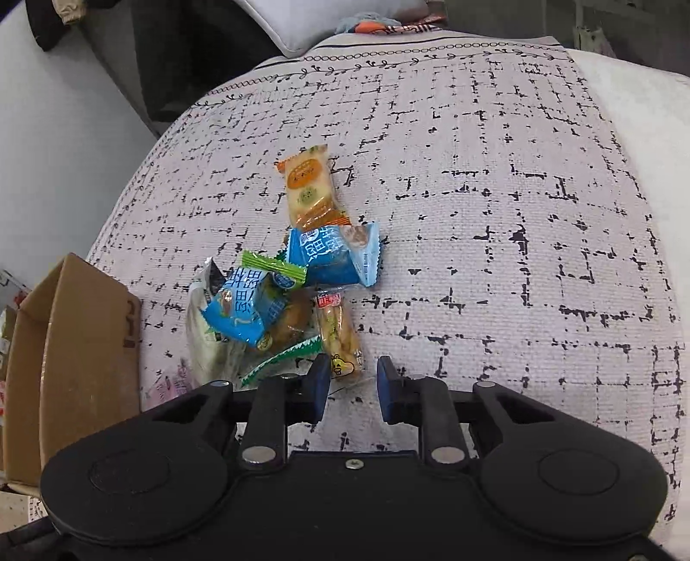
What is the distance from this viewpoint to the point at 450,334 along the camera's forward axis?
0.158 m

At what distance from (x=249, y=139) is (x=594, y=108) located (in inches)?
14.65

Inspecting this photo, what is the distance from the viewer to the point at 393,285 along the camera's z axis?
0.183 meters

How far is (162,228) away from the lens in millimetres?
305

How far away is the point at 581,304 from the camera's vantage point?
14.3 cm

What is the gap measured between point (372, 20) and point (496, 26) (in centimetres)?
50.2

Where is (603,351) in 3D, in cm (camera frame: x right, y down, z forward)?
(13.0, 3.5, 12.9)

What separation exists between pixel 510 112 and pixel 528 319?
0.623 ft

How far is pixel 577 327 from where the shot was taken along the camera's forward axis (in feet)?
0.453

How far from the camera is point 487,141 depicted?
0.216 m

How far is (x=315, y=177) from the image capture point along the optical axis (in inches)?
8.96

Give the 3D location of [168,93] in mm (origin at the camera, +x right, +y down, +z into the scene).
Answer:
(-333, -341, 430)

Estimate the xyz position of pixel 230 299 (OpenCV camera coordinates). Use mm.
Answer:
(-66, 8, 164)

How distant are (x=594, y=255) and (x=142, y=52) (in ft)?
2.326

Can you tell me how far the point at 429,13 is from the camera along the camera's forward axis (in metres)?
0.500

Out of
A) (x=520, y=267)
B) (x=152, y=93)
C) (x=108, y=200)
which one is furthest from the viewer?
(x=108, y=200)

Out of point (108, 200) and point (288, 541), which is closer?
point (288, 541)

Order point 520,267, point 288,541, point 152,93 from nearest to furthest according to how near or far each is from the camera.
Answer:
point 288,541
point 520,267
point 152,93

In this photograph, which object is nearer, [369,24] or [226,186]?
[226,186]

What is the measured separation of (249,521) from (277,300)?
0.139 meters

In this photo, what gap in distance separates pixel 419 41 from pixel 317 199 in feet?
1.050

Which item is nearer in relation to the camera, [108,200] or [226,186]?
[226,186]

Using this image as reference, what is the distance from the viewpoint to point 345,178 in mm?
248
